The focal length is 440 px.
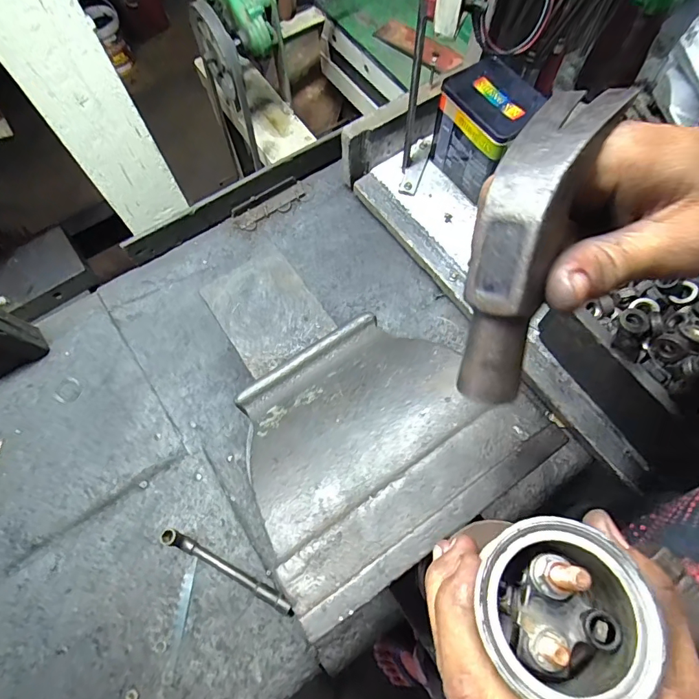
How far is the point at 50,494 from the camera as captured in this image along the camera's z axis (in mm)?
537

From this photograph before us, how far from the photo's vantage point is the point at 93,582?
1.656 ft

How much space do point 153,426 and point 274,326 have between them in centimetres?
24.6

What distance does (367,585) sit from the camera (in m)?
0.25

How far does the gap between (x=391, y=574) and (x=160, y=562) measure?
0.38 meters

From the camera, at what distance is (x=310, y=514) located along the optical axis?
0.904 feet

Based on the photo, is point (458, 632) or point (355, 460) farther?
point (355, 460)

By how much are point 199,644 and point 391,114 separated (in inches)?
27.73

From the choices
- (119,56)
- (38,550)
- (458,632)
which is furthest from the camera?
(119,56)

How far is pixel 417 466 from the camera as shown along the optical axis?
0.909 ft

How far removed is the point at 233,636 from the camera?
0.48 meters

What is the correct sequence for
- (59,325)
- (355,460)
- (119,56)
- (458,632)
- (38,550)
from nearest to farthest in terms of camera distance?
(458,632) → (355,460) → (38,550) → (59,325) → (119,56)

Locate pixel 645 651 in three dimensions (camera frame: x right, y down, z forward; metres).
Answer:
(0.103, 0.105, 0.152)

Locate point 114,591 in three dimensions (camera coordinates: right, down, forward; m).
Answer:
(-0.269, 0.278, 0.499)

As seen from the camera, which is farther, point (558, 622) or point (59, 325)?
point (59, 325)

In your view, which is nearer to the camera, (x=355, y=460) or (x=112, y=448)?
(x=355, y=460)

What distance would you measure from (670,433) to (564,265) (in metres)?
0.43

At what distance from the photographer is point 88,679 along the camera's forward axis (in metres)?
0.47

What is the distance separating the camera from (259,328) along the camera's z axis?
0.45 meters

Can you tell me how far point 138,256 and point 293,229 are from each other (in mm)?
233

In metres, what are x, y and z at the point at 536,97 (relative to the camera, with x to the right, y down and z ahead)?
(0.239, -0.321, 0.556)

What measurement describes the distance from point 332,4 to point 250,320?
0.95 meters

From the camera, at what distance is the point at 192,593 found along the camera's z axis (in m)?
0.49
